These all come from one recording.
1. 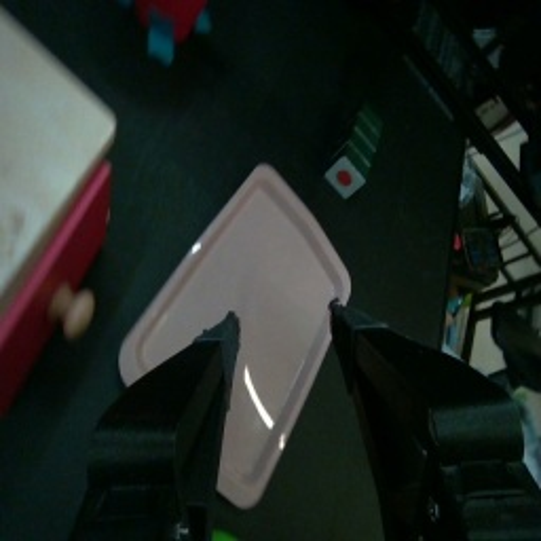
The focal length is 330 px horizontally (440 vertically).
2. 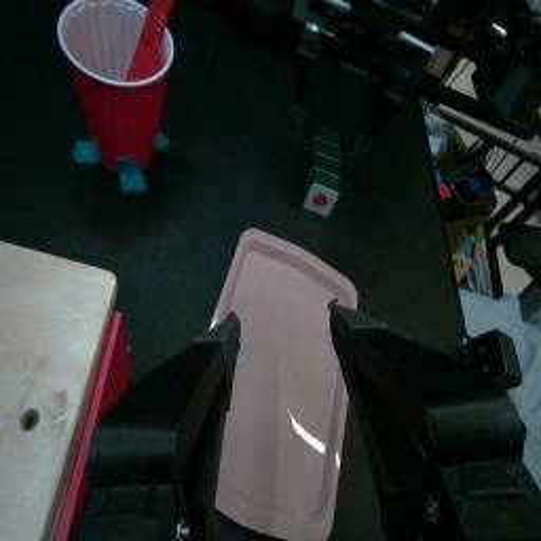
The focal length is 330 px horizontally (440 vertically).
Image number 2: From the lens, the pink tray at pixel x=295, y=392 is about 12.8 inches away.
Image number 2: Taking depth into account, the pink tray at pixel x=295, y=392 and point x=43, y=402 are 8.5 inches apart.
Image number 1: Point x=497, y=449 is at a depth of 2.8 inches.
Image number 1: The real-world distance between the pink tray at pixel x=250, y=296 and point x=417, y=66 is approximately 17.0 inches.
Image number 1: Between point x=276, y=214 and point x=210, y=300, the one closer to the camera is point x=210, y=300.
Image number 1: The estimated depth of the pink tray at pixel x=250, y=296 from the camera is 12.2 inches.
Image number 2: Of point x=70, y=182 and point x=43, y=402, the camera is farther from point x=70, y=182.
